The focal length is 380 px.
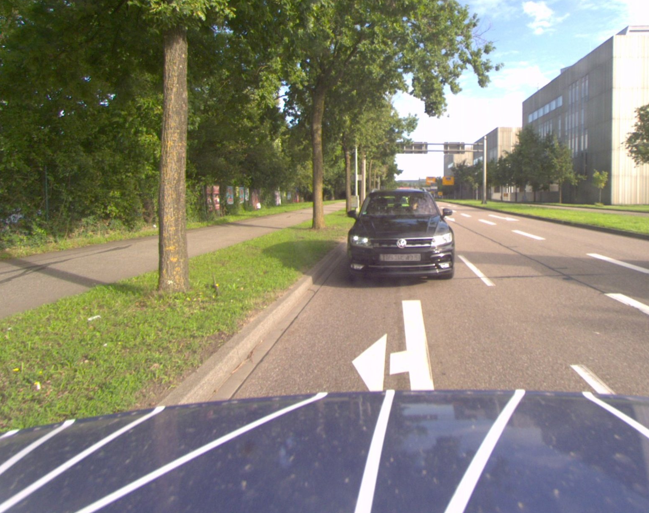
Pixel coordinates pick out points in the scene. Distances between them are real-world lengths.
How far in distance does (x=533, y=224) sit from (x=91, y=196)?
686 inches

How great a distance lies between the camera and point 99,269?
8576 millimetres

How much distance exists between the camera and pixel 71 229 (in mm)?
10769

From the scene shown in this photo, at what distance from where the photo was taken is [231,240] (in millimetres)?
13358

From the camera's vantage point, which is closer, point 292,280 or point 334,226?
point 292,280

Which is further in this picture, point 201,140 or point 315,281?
point 201,140

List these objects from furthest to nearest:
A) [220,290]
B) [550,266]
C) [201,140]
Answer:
[201,140] → [550,266] → [220,290]

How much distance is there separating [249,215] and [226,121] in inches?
281

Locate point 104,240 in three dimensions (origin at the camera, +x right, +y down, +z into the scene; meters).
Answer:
(-5.76, -0.53, 11.65)

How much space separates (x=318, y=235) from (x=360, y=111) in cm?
713

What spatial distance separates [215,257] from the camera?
32.4 feet

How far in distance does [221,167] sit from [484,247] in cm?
1434

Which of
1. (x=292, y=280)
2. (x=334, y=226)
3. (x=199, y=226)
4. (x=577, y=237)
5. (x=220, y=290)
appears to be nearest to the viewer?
(x=220, y=290)

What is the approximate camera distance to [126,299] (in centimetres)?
635

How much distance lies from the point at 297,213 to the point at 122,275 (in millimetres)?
19377

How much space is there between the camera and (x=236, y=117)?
18.9 metres

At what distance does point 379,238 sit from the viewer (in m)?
5.78

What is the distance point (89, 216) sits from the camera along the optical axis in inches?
450

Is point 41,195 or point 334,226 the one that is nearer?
point 41,195

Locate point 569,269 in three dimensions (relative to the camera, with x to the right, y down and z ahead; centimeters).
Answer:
(518, 31, 744)

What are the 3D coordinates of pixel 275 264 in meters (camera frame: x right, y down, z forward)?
(-0.99, 0.12, 8.89)

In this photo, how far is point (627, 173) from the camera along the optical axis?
148ft

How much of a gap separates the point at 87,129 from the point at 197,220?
21.7 feet
